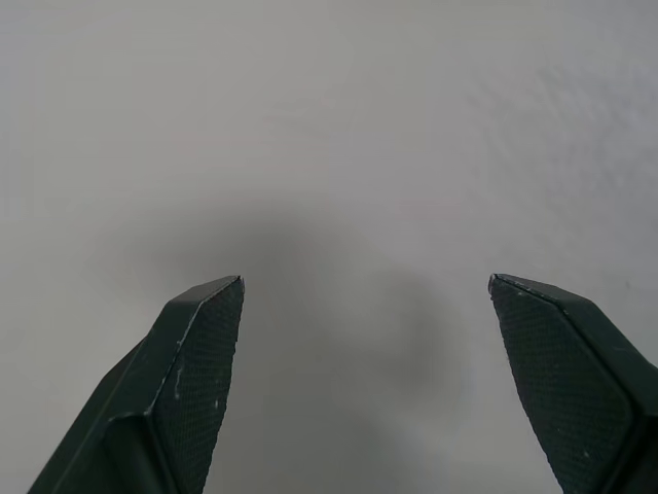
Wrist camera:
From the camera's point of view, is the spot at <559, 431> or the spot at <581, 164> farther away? the spot at <581, 164>
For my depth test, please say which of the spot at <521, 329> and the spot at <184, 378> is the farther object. the spot at <521, 329>
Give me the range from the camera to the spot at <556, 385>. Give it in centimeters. 7.3 cm
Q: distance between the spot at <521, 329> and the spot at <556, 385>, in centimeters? 1.6 cm
